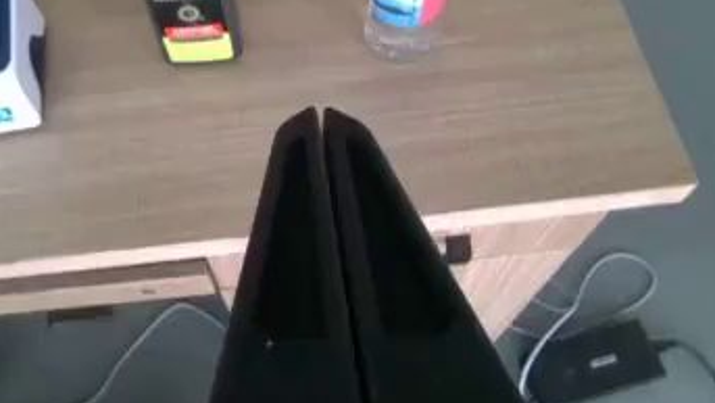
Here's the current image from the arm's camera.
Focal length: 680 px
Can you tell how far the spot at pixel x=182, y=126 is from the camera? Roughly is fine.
52 cm
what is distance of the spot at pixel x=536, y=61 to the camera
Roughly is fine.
55 cm
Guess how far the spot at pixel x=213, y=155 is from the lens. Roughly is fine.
51 cm
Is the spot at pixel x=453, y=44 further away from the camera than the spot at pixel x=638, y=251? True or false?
false
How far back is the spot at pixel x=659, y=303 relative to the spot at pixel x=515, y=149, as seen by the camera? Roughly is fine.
76 cm
